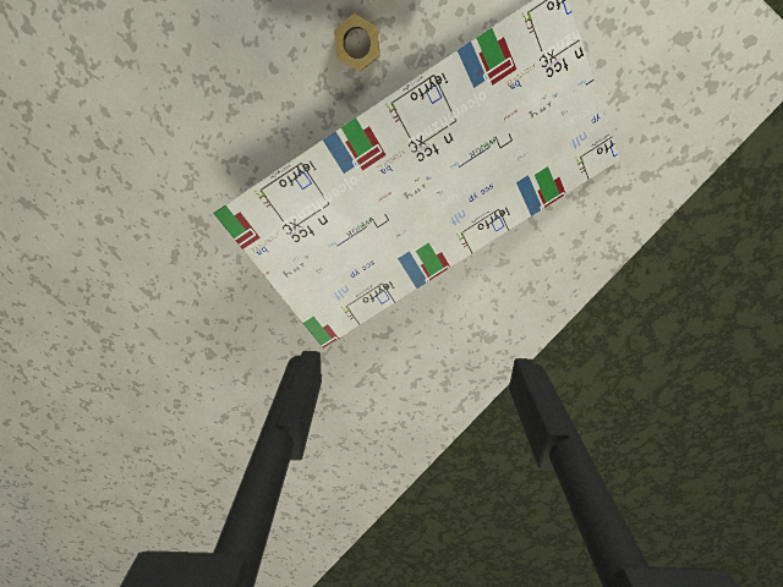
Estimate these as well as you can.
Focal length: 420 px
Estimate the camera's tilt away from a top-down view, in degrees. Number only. 28
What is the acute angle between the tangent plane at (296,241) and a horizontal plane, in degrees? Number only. 13
